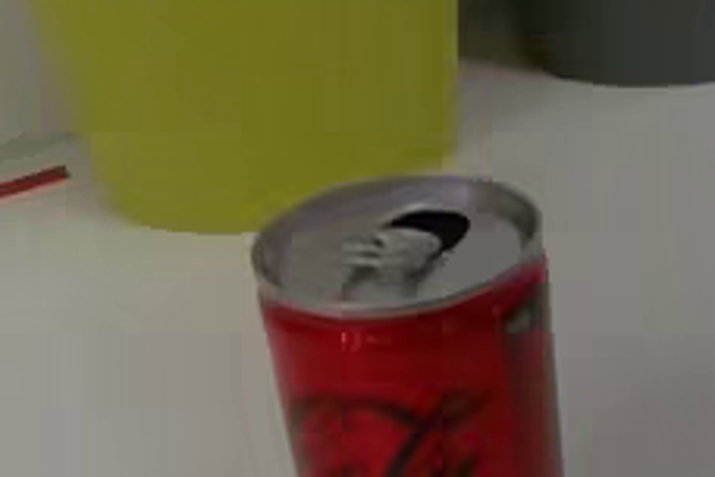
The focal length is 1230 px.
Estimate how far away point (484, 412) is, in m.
0.213
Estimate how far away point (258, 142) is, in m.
0.465
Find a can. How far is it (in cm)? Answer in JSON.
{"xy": [418, 459], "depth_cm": 21.5}
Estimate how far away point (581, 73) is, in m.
0.571
